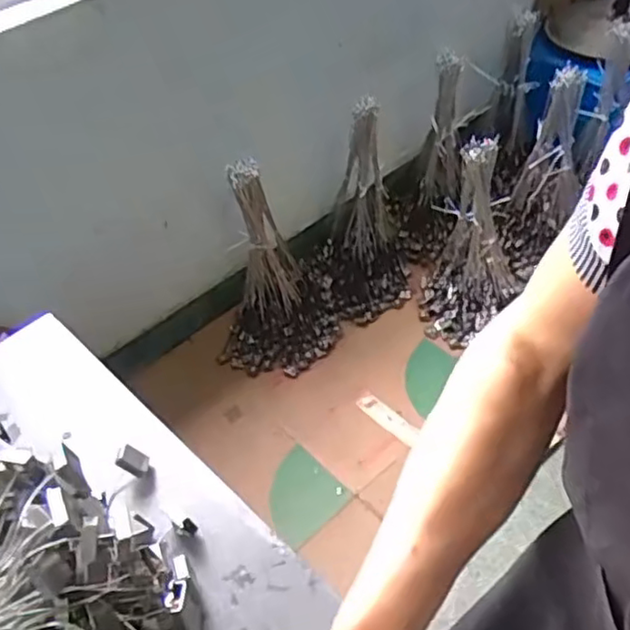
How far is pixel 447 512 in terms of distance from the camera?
401mm

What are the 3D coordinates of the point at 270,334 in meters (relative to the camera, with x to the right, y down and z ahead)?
(-0.121, 0.054, 1.827)

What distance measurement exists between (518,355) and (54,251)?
133.2cm

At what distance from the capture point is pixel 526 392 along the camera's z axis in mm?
415

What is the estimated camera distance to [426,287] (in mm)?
1798

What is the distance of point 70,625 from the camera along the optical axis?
527 millimetres

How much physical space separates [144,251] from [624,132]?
143.2cm

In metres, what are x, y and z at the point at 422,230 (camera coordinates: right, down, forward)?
(0.316, -0.249, 1.948)

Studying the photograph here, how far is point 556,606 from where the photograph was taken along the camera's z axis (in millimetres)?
447

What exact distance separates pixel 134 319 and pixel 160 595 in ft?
4.224

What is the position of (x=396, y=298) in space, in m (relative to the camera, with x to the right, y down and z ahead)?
(0.227, -0.047, 1.857)

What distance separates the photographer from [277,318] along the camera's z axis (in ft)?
6.031

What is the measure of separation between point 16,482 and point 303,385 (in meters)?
1.173

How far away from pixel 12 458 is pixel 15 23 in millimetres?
1027

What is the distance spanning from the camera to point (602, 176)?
1.064 ft

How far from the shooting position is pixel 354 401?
1674mm

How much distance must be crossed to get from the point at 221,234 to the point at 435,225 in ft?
2.122

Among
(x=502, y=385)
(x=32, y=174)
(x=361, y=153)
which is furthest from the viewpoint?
(x=361, y=153)

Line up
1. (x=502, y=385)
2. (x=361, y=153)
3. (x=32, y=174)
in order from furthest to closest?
(x=361, y=153)
(x=32, y=174)
(x=502, y=385)

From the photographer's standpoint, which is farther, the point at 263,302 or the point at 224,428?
the point at 263,302

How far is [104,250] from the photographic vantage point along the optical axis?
1.561 m

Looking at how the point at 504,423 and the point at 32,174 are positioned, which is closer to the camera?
the point at 504,423

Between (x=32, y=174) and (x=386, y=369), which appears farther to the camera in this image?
(x=386, y=369)
